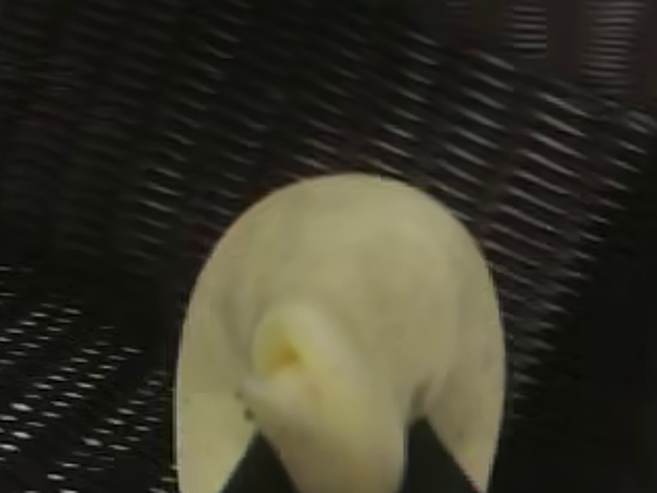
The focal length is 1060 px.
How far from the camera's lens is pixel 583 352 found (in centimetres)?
28.1

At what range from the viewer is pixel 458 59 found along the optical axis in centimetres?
28.6

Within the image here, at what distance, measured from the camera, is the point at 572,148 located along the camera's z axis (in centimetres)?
28.2

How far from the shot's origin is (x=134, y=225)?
0.30 meters

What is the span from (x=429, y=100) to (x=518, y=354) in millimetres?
72

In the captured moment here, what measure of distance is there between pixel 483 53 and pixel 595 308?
2.91 inches

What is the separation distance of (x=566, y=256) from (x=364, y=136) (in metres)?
0.06

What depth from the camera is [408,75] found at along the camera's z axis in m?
0.29

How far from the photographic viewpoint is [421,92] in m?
0.29

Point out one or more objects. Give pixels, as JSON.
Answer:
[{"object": "pastry", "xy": [344, 329]}]

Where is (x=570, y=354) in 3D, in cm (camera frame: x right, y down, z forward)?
(6.3, 2.8, 28.1)

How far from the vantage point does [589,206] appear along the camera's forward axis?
0.28 meters

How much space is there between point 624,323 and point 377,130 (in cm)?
8.3

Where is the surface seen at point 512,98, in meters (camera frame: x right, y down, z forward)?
(0.049, -0.040, 0.284)

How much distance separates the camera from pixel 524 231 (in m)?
0.28
